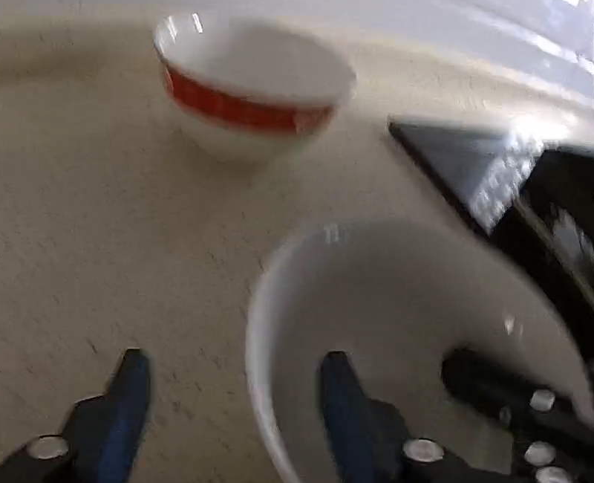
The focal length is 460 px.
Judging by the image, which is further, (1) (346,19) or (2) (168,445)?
(1) (346,19)

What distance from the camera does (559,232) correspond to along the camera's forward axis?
26.1cm

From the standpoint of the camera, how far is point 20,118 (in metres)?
0.206

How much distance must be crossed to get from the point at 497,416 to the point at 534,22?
0.425 m

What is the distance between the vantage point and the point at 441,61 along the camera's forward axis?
0.374 metres

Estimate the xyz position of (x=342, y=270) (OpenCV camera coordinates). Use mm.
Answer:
(13, 8, 127)

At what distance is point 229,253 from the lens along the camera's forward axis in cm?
18.8

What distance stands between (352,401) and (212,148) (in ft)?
0.455

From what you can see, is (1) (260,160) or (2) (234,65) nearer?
(1) (260,160)

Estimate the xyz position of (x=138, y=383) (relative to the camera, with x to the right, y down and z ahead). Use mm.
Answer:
(-35, 32, 95)

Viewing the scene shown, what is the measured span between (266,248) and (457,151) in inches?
7.33

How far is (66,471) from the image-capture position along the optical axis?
66 mm

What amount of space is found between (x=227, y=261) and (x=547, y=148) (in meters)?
0.220

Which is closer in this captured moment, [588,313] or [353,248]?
[353,248]

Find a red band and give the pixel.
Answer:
[252,95]

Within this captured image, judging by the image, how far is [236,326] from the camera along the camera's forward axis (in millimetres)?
164

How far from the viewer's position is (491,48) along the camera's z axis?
15.38 inches

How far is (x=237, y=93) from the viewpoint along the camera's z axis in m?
0.169
